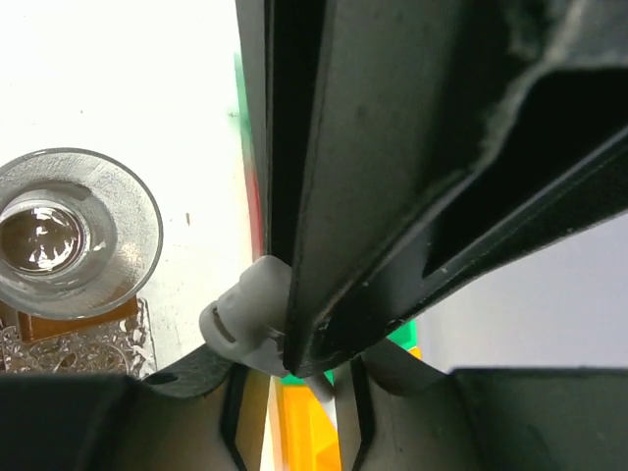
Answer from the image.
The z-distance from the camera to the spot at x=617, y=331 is 0.47 meters.
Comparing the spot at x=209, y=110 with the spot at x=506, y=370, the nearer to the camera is the spot at x=506, y=370.
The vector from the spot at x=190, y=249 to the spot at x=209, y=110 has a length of 0.14 meters.
